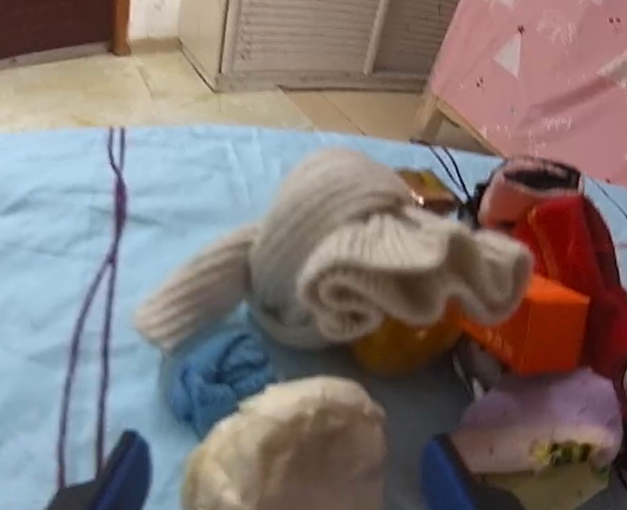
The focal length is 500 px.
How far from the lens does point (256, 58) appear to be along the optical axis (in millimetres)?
2065

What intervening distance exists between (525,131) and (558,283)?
1589 millimetres

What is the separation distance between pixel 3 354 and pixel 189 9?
241.3 cm

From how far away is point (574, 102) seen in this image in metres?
1.37

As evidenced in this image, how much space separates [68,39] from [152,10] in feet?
1.46

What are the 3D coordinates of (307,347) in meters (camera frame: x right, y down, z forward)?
(-0.002, 0.033, 0.176)

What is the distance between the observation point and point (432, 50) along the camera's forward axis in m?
2.48

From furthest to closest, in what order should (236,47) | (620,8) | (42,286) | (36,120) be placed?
(236,47), (36,120), (620,8), (42,286)

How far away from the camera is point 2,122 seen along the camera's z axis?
1657 millimetres

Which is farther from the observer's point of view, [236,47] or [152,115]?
[236,47]

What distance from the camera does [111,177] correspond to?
0.773ft

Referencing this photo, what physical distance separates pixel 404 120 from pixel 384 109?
111 millimetres

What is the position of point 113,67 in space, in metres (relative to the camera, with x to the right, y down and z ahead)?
(-0.943, -0.937, 2.154)

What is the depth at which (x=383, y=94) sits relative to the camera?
95.08 inches

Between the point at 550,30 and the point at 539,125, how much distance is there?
336 mm

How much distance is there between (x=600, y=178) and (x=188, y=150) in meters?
1.44

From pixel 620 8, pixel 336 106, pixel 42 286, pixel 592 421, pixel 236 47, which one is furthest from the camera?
pixel 336 106

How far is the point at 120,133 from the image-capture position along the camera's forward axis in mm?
271

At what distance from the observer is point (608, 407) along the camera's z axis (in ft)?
0.42

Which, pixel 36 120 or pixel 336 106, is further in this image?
pixel 336 106

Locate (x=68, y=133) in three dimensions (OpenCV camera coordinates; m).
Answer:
(-0.142, -0.076, 0.263)

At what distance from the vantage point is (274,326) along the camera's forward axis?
17.0 cm
